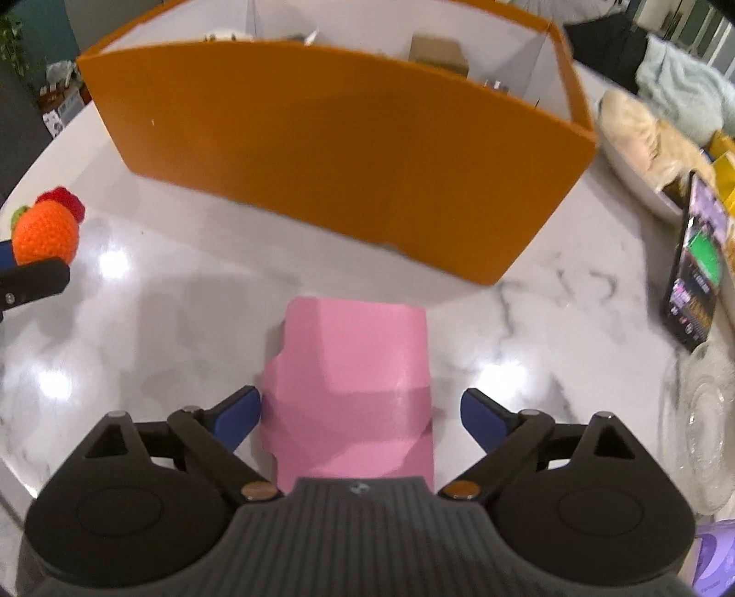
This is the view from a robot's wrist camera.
Is point (409,257) out past 14 cm from the camera?
yes
Work out how far point (630,253) is from the camera's viewpoint. (Unit: centimeters) Number only.
23.0
Point (514,154) and point (183,153): distance in centimeters? Number only.
18.9
